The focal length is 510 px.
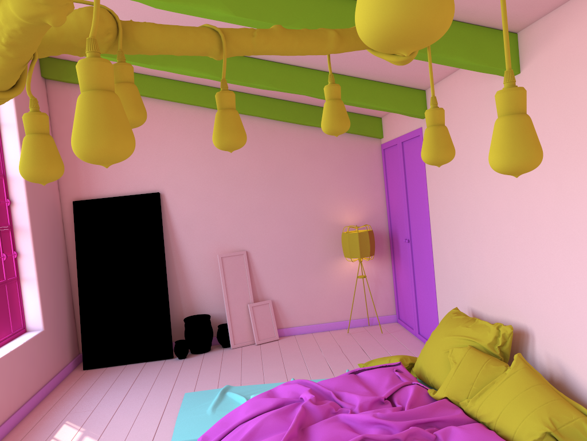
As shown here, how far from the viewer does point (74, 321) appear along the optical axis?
6.91 metres

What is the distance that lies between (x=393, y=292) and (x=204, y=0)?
5.13 m

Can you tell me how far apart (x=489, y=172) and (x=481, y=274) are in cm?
94

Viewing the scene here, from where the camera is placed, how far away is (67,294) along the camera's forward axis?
679 centimetres

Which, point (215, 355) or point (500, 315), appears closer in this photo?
point (500, 315)

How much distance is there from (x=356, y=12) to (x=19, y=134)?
20.5 feet

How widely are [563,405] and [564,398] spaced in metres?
0.13

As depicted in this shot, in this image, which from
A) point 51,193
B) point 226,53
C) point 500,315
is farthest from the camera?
point 51,193

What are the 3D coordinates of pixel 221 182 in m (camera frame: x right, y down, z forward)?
(-1.00, -0.60, 7.07)

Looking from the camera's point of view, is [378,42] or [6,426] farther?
[6,426]

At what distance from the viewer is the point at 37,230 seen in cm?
603

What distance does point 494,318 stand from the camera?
4.36 meters

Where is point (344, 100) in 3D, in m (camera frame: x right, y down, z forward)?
(0.53, -1.31, 5.31)

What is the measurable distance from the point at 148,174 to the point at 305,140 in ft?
7.32

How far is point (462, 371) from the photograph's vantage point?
3.71 m

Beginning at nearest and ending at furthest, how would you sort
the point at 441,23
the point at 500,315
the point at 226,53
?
the point at 441,23 → the point at 226,53 → the point at 500,315

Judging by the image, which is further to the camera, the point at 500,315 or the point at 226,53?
the point at 500,315

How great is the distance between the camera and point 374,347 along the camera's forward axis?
6305mm

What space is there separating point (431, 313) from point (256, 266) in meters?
2.49

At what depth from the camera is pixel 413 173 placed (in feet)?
20.0

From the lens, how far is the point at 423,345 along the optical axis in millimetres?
6178

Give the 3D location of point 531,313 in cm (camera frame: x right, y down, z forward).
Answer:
(177, 65, 378)

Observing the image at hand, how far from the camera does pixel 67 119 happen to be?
269 inches
